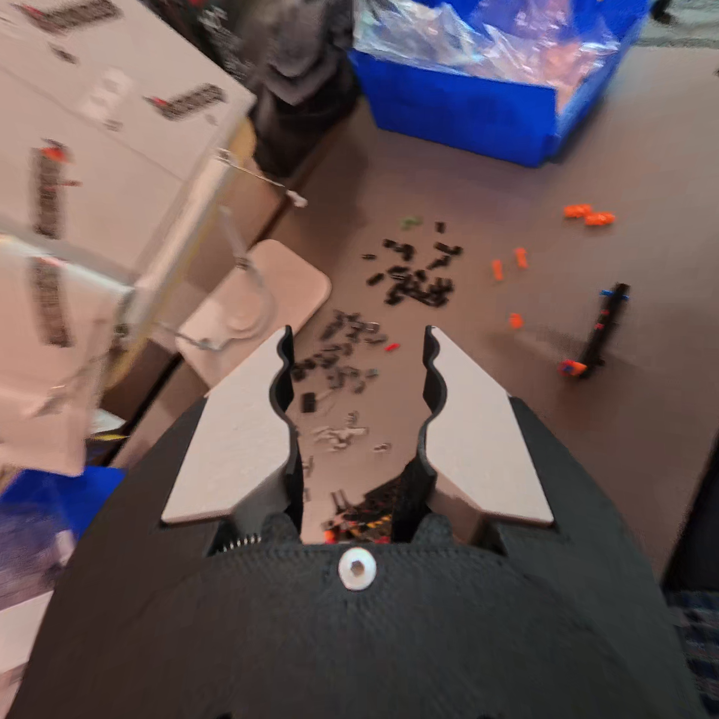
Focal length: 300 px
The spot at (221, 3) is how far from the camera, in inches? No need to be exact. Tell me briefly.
The camera sees the spot at (221, 3) at a depth of 13 in.
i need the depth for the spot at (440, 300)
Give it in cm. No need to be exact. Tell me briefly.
Seen from the camera, the spot at (440, 300) lies at a depth of 37 cm.
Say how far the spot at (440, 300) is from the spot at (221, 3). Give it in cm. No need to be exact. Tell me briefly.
The distance from the spot at (440, 300) to the spot at (221, 3) is 42 cm.
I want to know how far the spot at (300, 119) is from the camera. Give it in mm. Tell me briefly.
The distance from the camera to the spot at (300, 119) is 481 mm.
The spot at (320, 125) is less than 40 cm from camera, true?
no
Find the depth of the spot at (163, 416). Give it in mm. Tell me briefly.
Measured from the camera, the spot at (163, 416) is 438 mm away.
